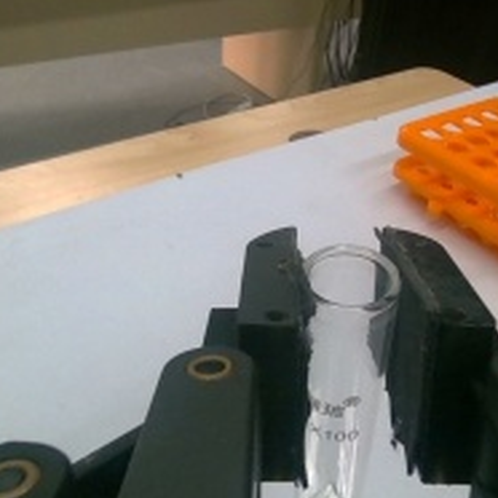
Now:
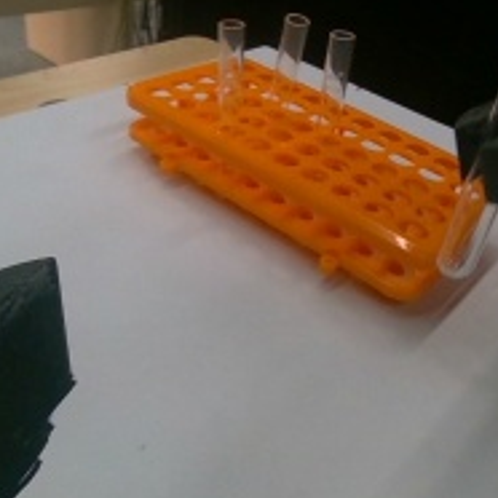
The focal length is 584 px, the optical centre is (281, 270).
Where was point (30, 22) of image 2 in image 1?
[227, 42]
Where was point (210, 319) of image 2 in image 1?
hidden
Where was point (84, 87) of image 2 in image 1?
[328, 118]
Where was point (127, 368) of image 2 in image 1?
hidden
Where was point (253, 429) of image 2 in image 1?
out of view
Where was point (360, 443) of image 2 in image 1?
out of view
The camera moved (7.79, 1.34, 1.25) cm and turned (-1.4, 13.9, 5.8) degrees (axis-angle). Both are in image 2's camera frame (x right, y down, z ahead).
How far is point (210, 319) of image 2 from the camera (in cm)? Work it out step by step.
Match in image 1: hidden, so can't triangulate
Depth: about 30.8 cm
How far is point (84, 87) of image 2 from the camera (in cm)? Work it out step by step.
Match in image 1: (328, 118)
Lens distortion: small
With the camera's turn undone = (328, 118) rotated by (1.4, -13.9, -5.8) degrees = (169, 104)
Shift in x = 169 - 84 = 85 px
Pixels from centre = 169 - 281 = -112 px
Depth = (focal length * move right - pixels from centre * move ahead) / shift = (584 * 7.79 - (-112) * 1.25) / 85 = (4549.36 - (-140)) / 85 = 4689.36 / 85 = 55.2 cm
